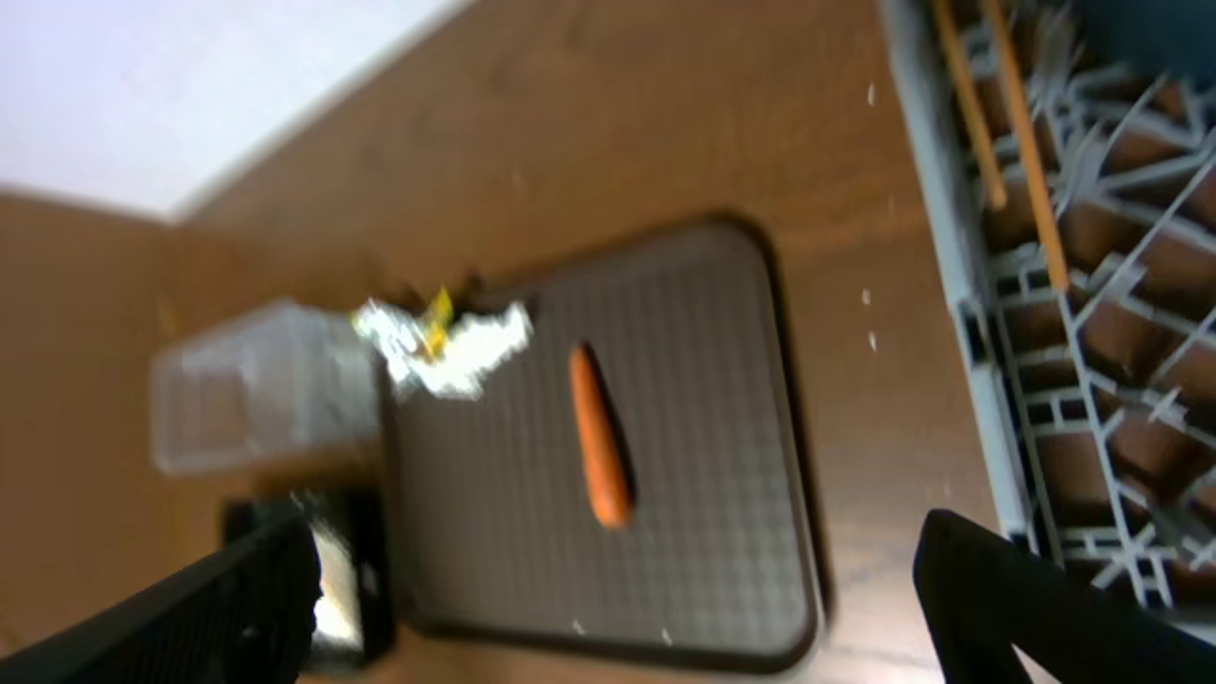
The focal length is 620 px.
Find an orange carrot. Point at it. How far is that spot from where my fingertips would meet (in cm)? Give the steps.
Where the fingertips would meet: pixel (601, 565), depth ≈ 9.5 cm
Orange carrot: pixel (601, 456), depth ≈ 45.3 cm
Forward = object depth − fingertip depth = 45.3 − 9.5 = 35.8 cm
Right of the fingertips ≈ -0.1 cm
Down from the fingertips ≈ 5.1 cm
Distance = √(forward² + right² + down²) = √(35.8² + (-0.1)² + 5.1²) = 36.2 cm
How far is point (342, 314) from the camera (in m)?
0.69
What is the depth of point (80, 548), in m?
0.81
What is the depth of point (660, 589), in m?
0.44
